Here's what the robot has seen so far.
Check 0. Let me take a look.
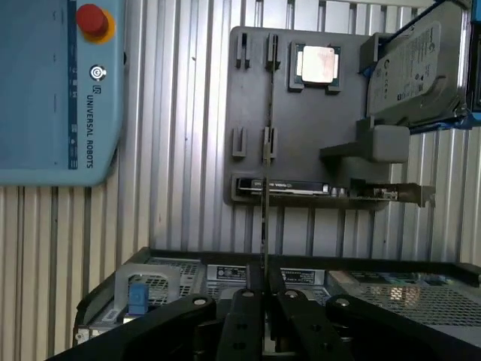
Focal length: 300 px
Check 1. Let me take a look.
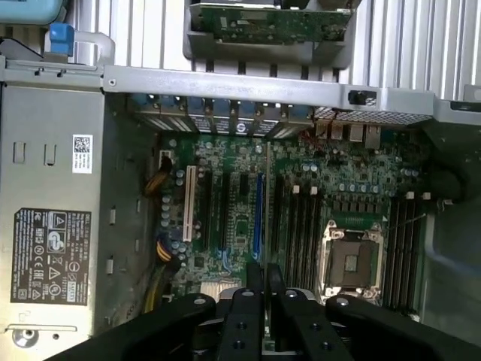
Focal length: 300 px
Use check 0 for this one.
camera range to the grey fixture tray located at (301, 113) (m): 0.36
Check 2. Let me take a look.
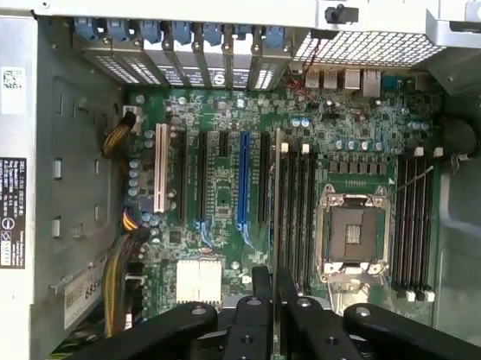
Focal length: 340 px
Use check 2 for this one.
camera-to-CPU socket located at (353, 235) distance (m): 0.35
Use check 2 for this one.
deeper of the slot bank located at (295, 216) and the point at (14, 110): slot bank located at (295, 216)
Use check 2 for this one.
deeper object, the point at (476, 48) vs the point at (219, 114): point at (219, 114)
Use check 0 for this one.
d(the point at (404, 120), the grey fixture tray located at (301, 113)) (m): 0.12
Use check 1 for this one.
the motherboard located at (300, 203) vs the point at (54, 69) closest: point at (54, 69)
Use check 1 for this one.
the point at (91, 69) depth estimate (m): 0.19
